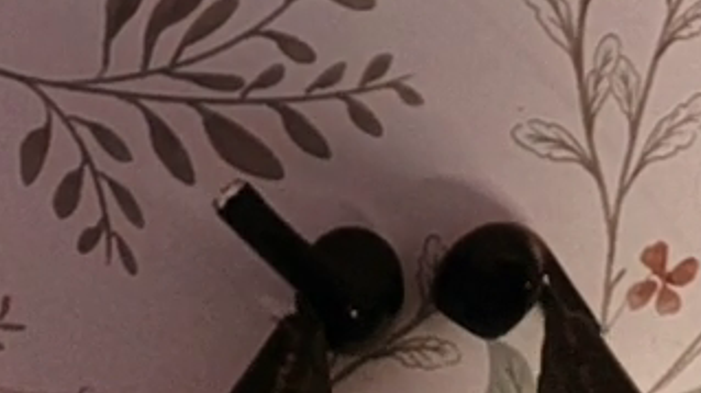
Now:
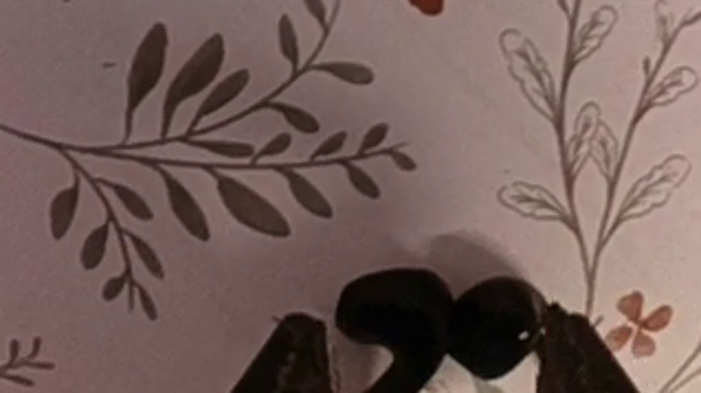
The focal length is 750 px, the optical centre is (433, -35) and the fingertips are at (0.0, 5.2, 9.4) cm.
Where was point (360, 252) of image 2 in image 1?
[361, 196]
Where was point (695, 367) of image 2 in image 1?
out of view
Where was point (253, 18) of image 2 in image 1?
out of view
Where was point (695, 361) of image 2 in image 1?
out of view
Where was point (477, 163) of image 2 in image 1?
[490, 98]
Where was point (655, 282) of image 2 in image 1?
[681, 231]
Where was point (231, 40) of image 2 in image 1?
out of view
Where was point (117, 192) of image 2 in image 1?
[93, 131]
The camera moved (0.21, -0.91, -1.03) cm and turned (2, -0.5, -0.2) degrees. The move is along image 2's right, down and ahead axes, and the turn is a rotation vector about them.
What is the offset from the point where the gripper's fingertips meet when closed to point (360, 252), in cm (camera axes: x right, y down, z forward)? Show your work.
Match in image 1: (361, 196)
Lens distortion: too large to triangulate
Depth by eye: about 11.7 cm
Right of the camera: about -1.2 cm
Down from the camera: about 4.7 cm
From the fingertips = (right, down, depth) - fingertips = (-1.2, 4.7, 11.7) - (0.0, 5.2, 9.4) = (-1.2, -0.5, 2.3) cm
Would the fingertips close on that exact spot? no
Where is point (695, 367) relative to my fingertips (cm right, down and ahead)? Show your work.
Match in image 1: out of view, so can't triangulate
Depth by eye: about 12.9 cm
Right of the camera: about 5.2 cm
Down from the camera: about 8.0 cm
From the fingertips = (right, down, depth) - fingertips = (5.2, 8.0, 12.9) - (0.0, 5.2, 9.4) = (5.2, 2.8, 3.5) cm
Would the fingertips close on that exact spot? no
